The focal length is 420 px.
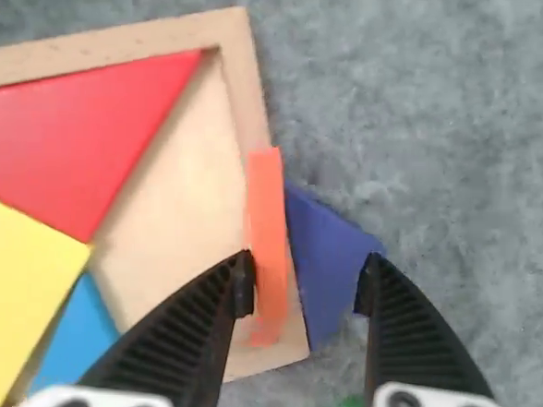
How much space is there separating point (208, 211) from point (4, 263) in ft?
0.219

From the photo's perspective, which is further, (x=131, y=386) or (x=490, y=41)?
(x=490, y=41)

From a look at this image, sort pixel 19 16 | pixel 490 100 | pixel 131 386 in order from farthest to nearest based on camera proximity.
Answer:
pixel 490 100 > pixel 19 16 > pixel 131 386

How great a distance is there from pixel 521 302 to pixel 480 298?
0.81 inches

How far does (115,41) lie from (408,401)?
12.2 centimetres

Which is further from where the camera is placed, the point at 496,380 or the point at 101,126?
the point at 496,380

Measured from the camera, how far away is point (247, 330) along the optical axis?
157 millimetres

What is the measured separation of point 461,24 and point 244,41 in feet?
0.264

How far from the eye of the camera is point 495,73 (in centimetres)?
15.7

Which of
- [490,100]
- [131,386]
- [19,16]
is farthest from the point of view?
[490,100]

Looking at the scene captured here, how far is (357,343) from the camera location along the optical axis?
17.6 cm

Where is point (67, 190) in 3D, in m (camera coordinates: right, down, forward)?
(-0.065, -0.004, 0.135)

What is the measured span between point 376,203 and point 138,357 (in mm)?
106

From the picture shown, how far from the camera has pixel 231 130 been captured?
14.2 centimetres

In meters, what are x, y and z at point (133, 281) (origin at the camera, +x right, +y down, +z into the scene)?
(-0.049, 0.028, 0.150)

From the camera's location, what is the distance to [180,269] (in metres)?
0.152

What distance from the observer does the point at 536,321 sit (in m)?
0.189

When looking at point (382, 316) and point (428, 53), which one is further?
point (428, 53)

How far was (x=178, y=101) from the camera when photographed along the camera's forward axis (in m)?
0.137

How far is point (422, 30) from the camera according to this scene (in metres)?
0.149

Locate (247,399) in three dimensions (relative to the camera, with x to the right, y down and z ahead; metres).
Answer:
(-0.010, 0.079, 0.173)

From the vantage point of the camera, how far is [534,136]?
0.166 meters
